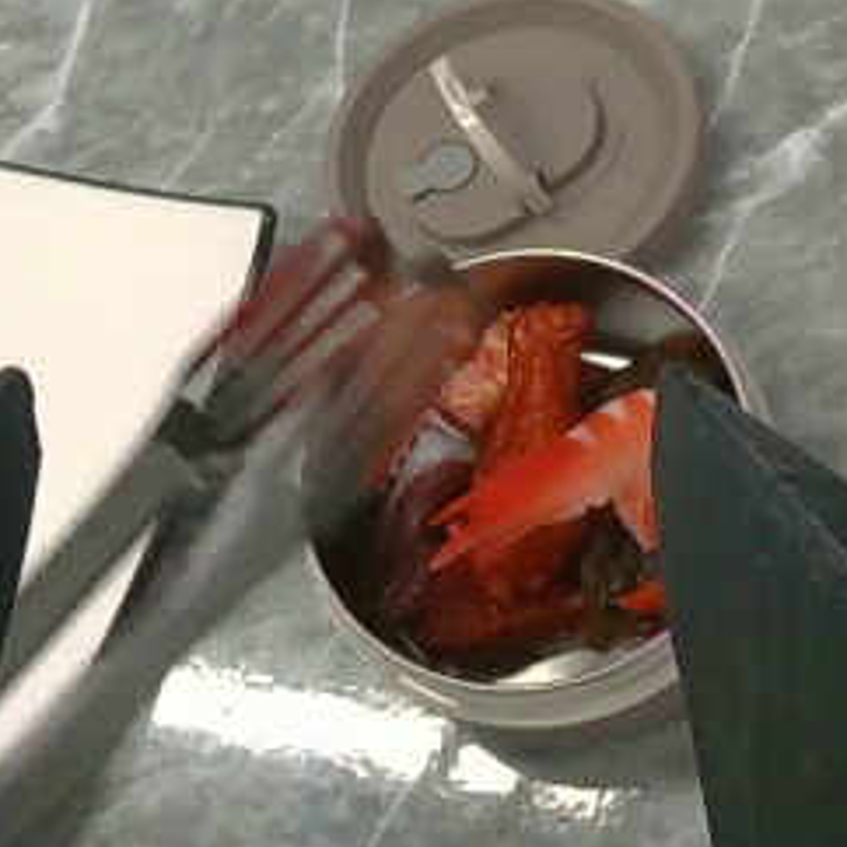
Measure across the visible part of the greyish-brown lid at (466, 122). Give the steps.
Real size ~ 11.2 cm
Edge pixels: (337, 122), (698, 122)
Size in the image = 698 - 337 = 361 px
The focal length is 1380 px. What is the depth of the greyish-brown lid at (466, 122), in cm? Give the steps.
Distance = focal length * real size / size in the image = 1380 * 11.2 / 361 = 42.8 cm
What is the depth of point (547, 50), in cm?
43.0
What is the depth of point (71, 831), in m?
0.366
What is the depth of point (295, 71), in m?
0.475
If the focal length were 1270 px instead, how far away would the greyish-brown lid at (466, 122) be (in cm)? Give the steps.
Distance = focal length * real size / size in the image = 1270 * 11.2 / 361 = 39.4 cm
